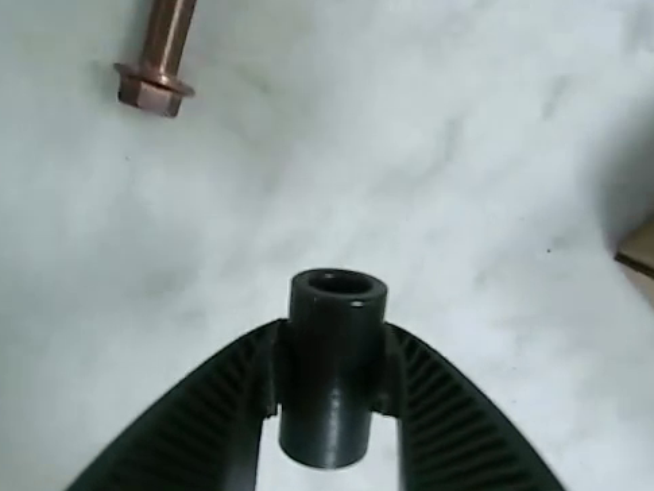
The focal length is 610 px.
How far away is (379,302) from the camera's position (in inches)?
4.88

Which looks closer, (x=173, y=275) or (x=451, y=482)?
(x=451, y=482)

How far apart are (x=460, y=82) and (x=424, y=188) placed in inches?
1.22

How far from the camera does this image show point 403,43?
167 millimetres

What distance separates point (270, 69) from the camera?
169 millimetres

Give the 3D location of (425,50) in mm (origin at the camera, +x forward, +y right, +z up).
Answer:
(168, 27, 54)

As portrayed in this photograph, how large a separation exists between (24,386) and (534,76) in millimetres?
176

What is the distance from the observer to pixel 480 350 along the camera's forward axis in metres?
0.191

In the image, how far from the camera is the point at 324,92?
0.170m

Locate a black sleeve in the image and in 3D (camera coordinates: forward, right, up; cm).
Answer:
(336, 362), at (12.3, 0.2, -2.3)

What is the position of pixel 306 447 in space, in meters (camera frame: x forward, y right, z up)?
(0.128, -0.004, -0.042)

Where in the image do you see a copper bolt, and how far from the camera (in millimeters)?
(167,19), 155 millimeters

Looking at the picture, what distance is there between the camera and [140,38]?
0.169 m

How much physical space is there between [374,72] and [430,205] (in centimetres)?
4.2

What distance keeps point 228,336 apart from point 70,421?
5.6cm

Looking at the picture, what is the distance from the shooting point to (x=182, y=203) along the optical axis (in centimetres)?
17.7

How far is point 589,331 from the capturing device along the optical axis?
0.190 meters

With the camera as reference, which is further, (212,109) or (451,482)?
(212,109)
